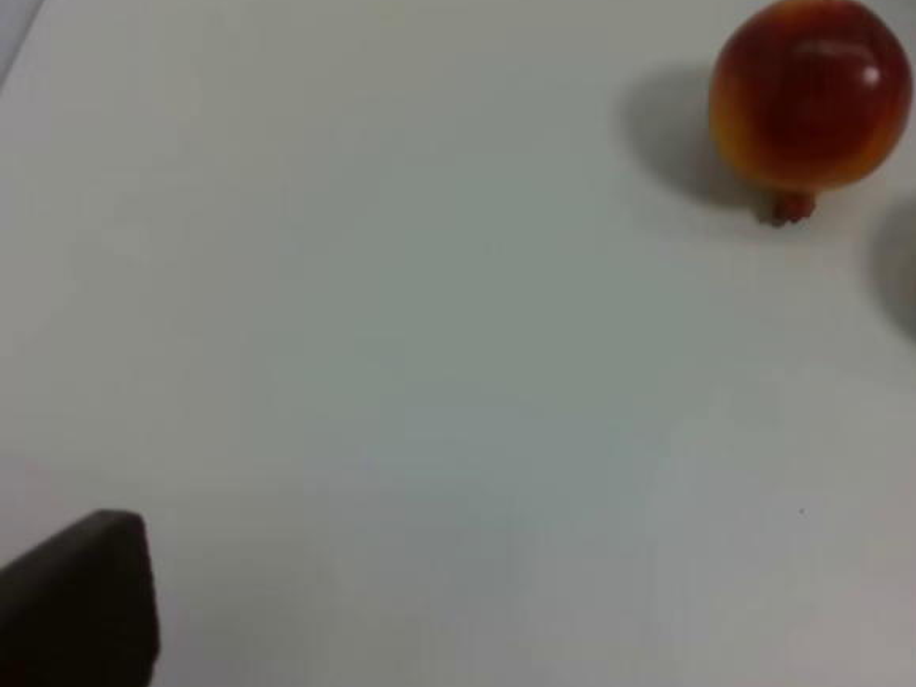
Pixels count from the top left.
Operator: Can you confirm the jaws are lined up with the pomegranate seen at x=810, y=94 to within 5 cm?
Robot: No.
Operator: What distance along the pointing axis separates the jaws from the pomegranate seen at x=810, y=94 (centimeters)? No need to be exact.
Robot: 27
